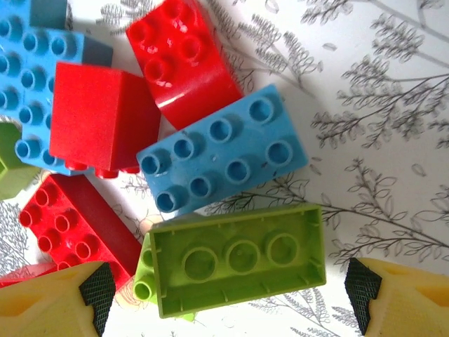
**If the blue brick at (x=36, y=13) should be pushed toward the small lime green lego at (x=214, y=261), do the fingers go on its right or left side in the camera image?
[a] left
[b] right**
a

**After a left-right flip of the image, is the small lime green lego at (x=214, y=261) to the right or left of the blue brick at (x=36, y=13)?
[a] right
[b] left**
b

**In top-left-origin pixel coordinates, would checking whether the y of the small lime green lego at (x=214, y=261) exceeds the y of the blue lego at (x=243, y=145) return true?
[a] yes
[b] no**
a

